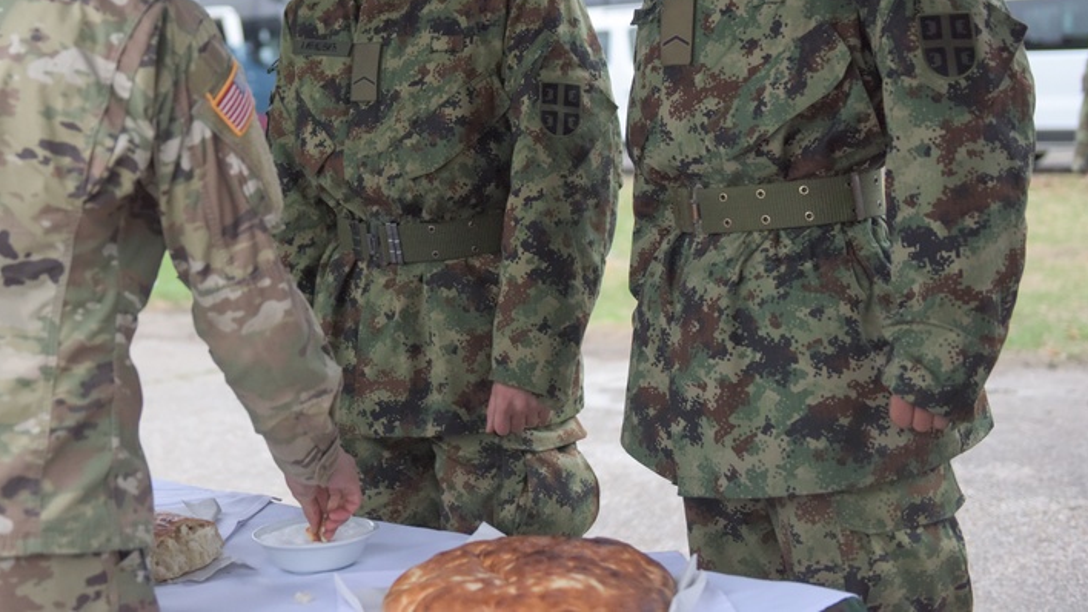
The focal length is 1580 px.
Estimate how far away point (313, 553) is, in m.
2.117
